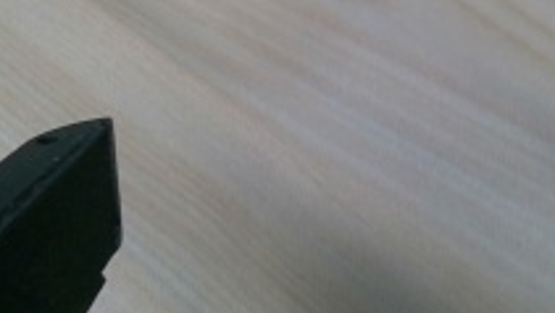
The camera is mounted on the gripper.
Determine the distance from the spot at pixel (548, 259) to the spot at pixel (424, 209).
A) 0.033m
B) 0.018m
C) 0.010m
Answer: A
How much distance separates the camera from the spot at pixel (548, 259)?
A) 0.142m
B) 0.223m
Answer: A
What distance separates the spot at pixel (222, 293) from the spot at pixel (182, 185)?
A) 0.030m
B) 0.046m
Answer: A
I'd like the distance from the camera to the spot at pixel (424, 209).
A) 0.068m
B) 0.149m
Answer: B
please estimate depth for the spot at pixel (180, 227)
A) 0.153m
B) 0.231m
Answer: A
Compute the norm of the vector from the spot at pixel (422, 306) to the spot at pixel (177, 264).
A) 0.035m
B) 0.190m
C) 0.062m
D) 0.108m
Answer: C
